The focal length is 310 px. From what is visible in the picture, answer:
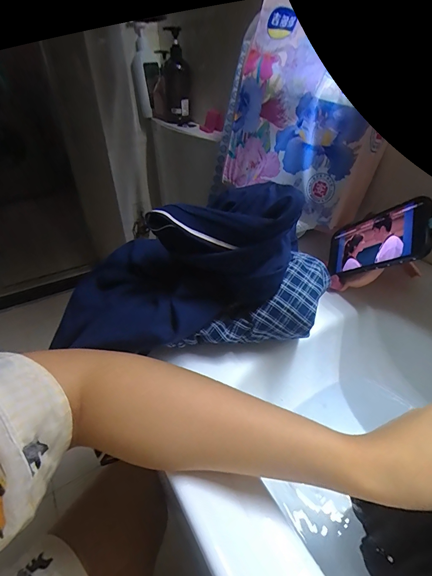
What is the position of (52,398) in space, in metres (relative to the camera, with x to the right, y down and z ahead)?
(-0.116, 0.078, 0.222)

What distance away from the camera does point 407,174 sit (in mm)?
484

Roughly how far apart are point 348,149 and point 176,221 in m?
0.268

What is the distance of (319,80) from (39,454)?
49.9 centimetres

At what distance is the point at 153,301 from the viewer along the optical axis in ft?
1.092

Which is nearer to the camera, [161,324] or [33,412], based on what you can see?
[33,412]

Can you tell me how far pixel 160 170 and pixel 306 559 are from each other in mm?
994

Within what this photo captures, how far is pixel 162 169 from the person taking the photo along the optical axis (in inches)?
39.26

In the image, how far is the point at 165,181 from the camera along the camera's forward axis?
1017mm

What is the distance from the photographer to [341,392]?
0.443 m

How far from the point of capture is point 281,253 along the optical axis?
12.81 inches

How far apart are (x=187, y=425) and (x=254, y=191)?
0.235m

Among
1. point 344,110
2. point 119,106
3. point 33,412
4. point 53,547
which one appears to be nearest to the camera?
point 33,412

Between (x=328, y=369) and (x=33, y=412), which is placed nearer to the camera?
(x=33, y=412)

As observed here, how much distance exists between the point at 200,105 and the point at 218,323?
701 millimetres

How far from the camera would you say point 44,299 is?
200.0cm

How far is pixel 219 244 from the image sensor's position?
0.297 metres

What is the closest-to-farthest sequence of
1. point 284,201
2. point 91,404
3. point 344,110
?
1. point 91,404
2. point 284,201
3. point 344,110

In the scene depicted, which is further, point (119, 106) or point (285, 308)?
point (119, 106)

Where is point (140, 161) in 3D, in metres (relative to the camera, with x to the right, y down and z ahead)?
(-0.237, -0.400, 0.990)

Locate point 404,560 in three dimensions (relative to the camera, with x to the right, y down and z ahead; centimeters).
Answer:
(16.2, 23.3, 26.9)

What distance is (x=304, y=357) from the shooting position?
40.2 centimetres

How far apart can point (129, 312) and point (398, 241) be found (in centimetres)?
31.5
